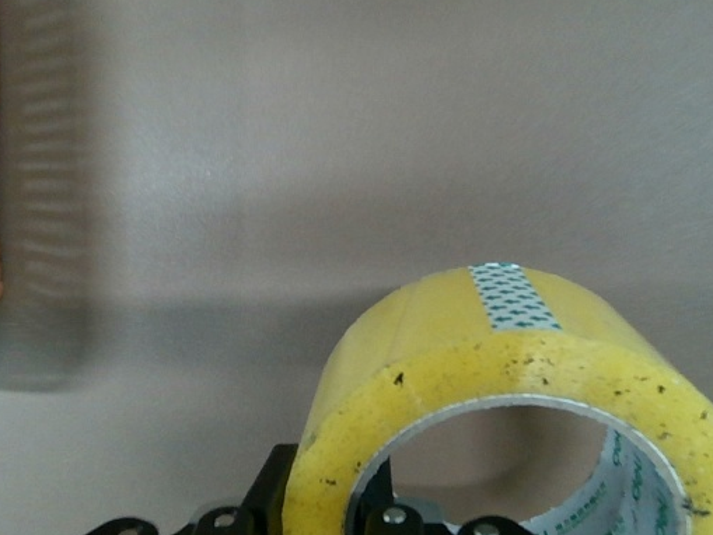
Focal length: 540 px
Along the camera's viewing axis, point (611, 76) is 8 inches out.
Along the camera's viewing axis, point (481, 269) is 6 inches out.
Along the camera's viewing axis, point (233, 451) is 10 inches out.
